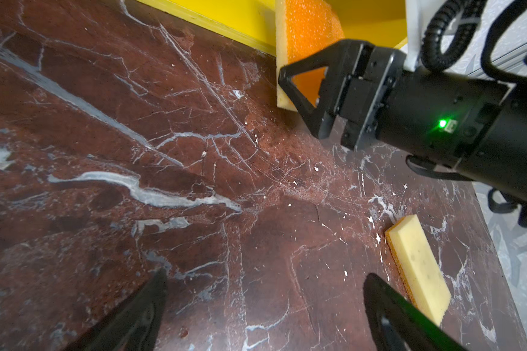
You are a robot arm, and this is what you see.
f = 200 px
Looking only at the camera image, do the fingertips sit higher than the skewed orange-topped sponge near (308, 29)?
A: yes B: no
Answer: B: no
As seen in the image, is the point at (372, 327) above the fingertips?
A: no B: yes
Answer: A: no
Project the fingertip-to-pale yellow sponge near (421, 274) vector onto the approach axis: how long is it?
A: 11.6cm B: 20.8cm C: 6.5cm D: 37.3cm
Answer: A: 11.6cm
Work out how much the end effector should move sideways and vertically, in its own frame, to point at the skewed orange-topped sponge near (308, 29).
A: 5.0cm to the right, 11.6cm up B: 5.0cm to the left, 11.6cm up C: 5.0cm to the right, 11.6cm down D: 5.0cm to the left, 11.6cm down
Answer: A: 5.0cm to the right, 11.6cm up
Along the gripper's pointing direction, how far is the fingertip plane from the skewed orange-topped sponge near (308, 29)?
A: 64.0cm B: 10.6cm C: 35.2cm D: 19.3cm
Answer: D: 19.3cm
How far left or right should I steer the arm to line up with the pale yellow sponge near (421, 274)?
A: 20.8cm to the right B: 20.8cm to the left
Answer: A: 20.8cm to the right
